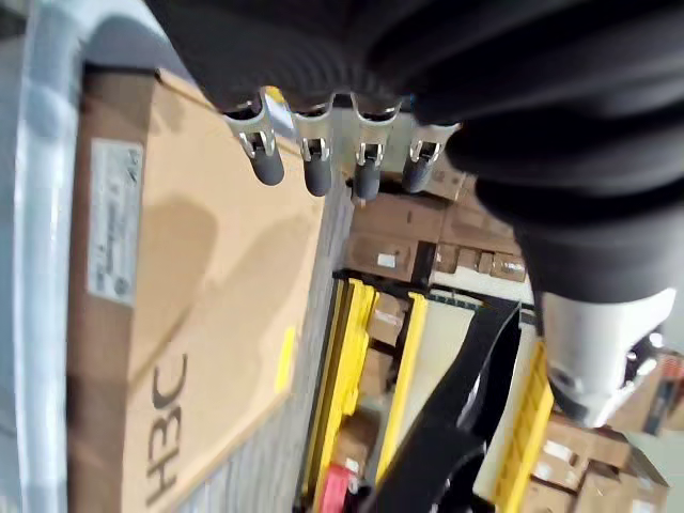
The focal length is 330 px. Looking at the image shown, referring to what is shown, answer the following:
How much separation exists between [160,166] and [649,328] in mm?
272

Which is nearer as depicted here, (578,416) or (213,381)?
(578,416)

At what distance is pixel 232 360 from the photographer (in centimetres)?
36.4

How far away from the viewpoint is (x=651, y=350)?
79 millimetres

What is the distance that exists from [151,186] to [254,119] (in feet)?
0.499

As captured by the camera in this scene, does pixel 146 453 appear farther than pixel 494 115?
Yes

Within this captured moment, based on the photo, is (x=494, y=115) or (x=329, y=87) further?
(x=329, y=87)

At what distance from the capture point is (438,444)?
0.647 ft

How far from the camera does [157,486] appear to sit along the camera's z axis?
30.2cm

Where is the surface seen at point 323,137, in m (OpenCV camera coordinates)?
(-0.012, -0.062, 0.150)

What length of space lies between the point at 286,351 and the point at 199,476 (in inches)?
7.13

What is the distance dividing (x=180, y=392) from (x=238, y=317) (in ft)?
0.291

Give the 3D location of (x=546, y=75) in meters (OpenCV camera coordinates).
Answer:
(0.025, -0.026, 0.043)

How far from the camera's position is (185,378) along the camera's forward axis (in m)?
0.300

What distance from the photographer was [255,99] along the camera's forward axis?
0.337 feet

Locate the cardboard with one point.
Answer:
(202, 277)

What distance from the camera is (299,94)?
0.095 m

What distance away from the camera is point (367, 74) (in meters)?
0.066
